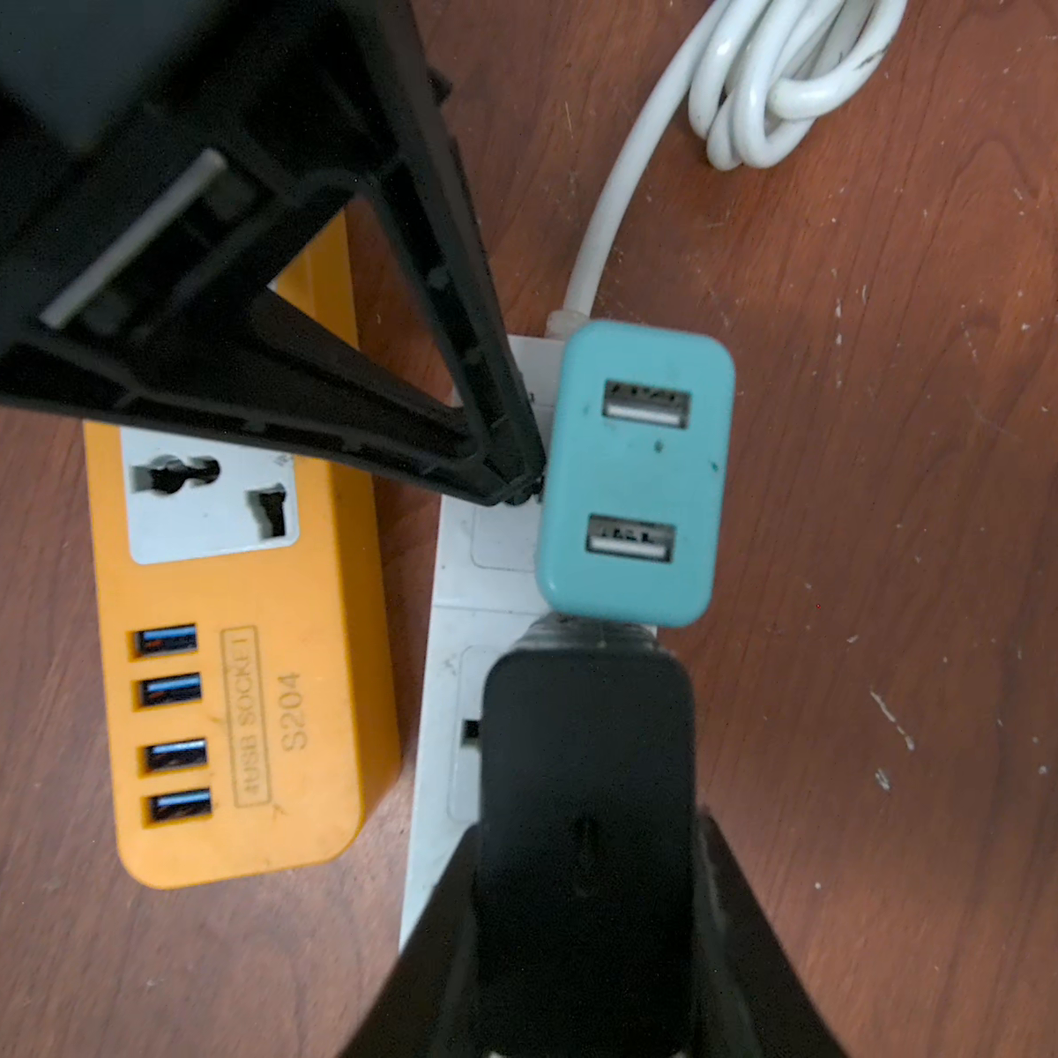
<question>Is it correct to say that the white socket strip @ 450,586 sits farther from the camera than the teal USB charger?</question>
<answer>yes</answer>
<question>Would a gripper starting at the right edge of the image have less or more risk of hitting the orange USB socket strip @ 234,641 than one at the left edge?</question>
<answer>less</answer>
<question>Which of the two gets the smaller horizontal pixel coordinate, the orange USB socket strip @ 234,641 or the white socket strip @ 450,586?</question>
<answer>the orange USB socket strip</answer>
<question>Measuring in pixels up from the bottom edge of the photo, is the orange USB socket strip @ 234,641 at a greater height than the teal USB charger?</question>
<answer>no</answer>
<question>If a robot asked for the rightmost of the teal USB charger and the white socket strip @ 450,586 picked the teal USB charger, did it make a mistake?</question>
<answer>no</answer>
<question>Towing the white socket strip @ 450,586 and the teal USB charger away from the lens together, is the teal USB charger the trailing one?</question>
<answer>yes</answer>
